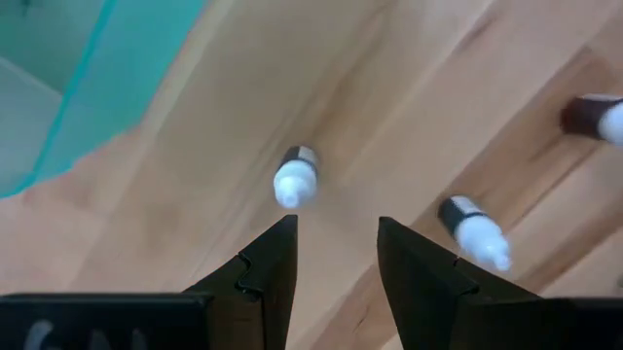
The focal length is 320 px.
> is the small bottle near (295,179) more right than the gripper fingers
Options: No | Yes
No
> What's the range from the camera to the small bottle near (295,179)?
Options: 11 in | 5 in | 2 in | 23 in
5 in
